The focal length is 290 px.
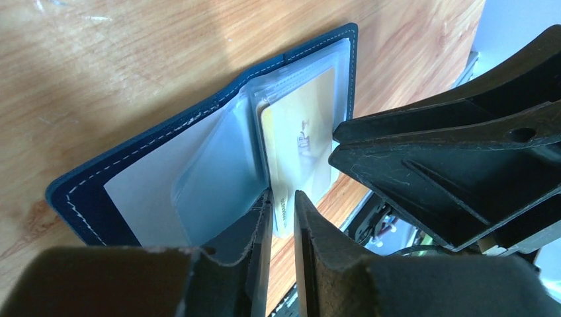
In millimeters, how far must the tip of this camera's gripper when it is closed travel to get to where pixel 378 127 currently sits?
67

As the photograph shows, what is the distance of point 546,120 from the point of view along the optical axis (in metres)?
0.109

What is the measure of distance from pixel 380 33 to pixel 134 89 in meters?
0.170

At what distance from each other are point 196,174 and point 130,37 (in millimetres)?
53

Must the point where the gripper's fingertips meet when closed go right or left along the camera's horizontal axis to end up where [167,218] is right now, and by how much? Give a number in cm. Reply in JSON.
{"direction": "left", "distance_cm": 4.5}

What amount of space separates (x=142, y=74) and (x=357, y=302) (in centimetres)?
9.0

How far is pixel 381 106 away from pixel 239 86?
0.169m

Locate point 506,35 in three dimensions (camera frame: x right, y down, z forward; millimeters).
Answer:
(340, -195, 435)

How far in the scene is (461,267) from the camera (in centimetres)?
3.2

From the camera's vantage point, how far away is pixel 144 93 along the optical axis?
9.3 centimetres

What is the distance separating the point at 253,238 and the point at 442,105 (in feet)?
0.408

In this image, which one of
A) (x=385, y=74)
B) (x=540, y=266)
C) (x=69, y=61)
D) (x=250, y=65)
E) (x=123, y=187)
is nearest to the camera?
(x=69, y=61)

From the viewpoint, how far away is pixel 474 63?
49.1cm

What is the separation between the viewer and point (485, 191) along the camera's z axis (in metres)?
0.135

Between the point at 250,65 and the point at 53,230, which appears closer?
the point at 53,230

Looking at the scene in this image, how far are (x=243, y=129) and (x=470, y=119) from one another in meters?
0.119

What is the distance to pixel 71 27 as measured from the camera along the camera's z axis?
7.2cm

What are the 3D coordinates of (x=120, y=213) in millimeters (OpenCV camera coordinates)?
(-56, 18, 97)

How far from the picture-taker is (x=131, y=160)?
94 mm

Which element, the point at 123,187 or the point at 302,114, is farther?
the point at 302,114

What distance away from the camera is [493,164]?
126 mm

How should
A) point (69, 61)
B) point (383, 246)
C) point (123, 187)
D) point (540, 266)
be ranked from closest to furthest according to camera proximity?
1. point (69, 61)
2. point (123, 187)
3. point (540, 266)
4. point (383, 246)

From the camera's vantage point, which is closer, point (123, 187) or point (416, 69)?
point (123, 187)

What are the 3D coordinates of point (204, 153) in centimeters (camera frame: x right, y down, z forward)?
(-3.3, -0.3, 11.4)

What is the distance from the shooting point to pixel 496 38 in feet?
1.473

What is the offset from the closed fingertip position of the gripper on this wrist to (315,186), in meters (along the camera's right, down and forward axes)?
(0.020, -0.002, 0.028)

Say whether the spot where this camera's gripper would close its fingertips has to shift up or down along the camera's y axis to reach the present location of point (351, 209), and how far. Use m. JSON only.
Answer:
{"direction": "down", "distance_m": 0.033}
